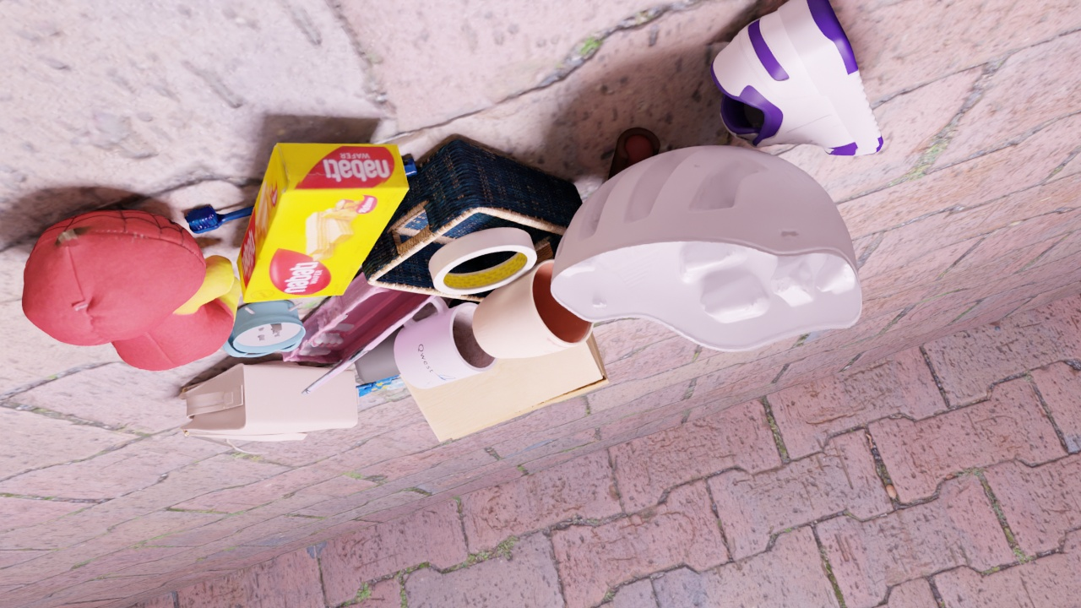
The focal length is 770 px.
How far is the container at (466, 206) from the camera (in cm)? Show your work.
Edge pixels: (484, 147), (407, 291)
Physical size ≈ 15.3 cm
Size in the image = √((484 - 407)² + (291 - 147)²) = 163 px
Depth = focal length · physical size / size in the image = 770 · 15.3 / 163 = 72.3 cm
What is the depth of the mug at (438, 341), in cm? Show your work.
Edge pixels: (396, 365), (475, 339)
Physical size ≈ 9.8 cm
Size in the image = √((475 - 396)² + (365 - 339)²) = 83 px
Depth = focal length · physical size / size in the image = 770 · 9.8 / 83 = 90.9 cm
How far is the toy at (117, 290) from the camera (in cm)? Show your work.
Edge pixels: (21, 293), (240, 293)
Physical size ≈ 17.9 cm
Size in the image = 240 - 21 = 219 px
Depth = focal length · physical size / size in the image = 770 · 17.9 / 219 = 62.9 cm
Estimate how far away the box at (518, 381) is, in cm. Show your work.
Edge pixels: (422, 414), (603, 365)
Physical size ≈ 26.3 cm
Size in the image = √((603 - 422)² + (414 - 365)²) = 188 px
Depth = focal length · physical size / size in the image = 770 · 26.3 / 188 = 107.7 cm
